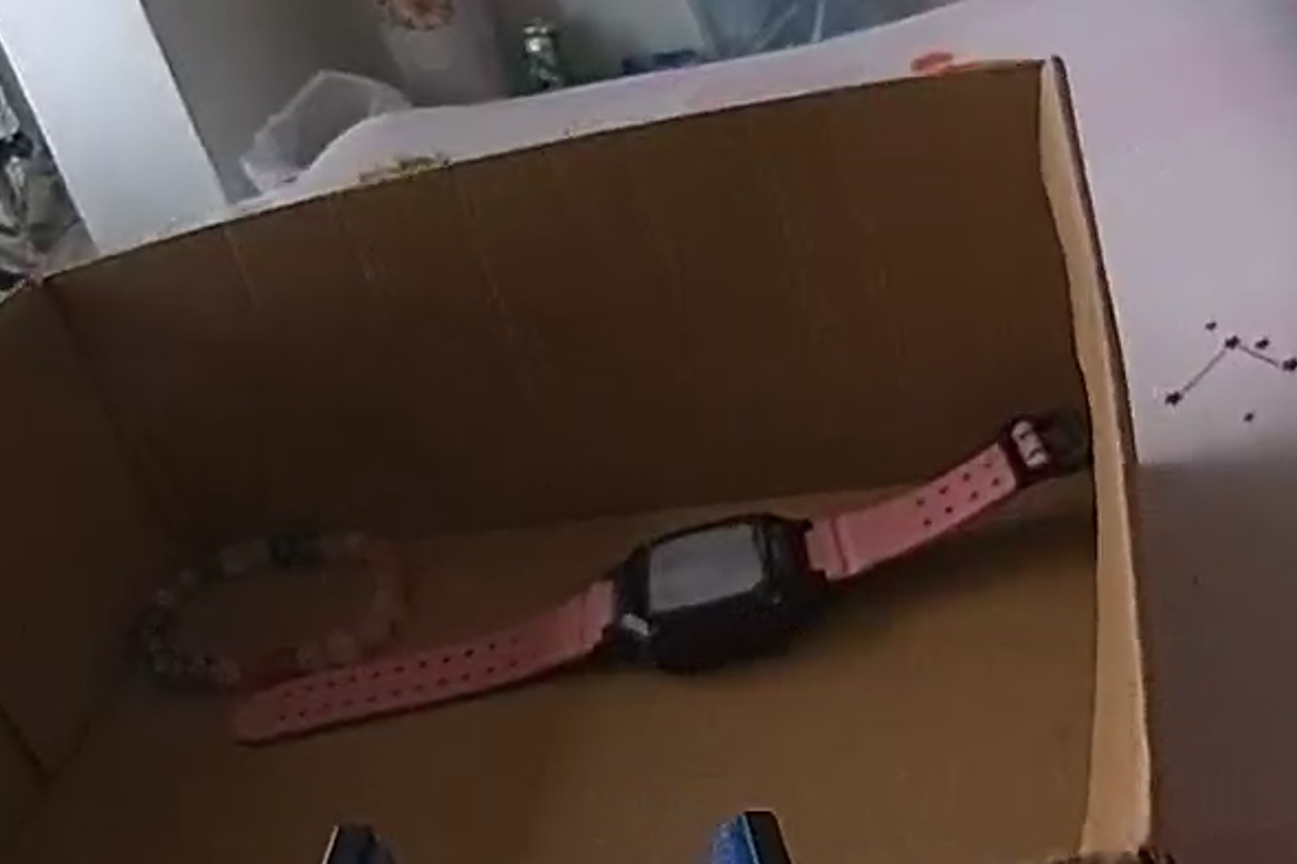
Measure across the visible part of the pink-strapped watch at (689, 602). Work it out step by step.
Real size ≈ 20.2 cm
Endpoints: (258, 742), (1011, 498)
Size in the image = √((1011 - 258)² + (742 - 498)²) = 792 px
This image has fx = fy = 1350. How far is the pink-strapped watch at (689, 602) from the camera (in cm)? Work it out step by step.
Distance = focal length · real size / size in the image = 1350 · 20.2 / 792 = 34.4 cm
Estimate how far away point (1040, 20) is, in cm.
58.3
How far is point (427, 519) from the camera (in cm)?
40.4
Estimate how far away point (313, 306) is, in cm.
37.2
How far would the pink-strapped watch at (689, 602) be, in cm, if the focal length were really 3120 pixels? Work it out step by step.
Distance = focal length · real size / size in the image = 3120 · 20.2 / 792 = 79.6 cm
